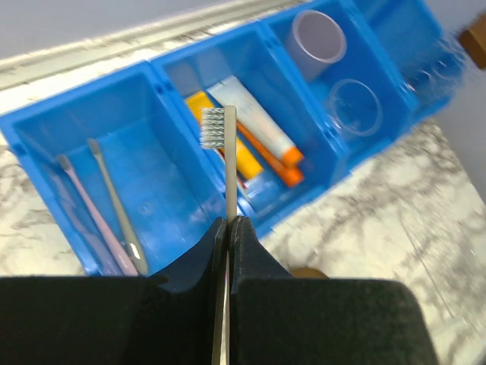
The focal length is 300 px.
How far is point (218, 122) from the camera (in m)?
0.137
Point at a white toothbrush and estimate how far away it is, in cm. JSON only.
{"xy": [218, 122], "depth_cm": 13.7}
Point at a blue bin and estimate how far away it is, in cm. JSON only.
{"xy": [162, 174], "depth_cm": 40.4}
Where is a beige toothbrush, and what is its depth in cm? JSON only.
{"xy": [135, 251], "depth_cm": 36.7}
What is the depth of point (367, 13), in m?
0.542
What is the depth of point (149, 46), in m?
0.446
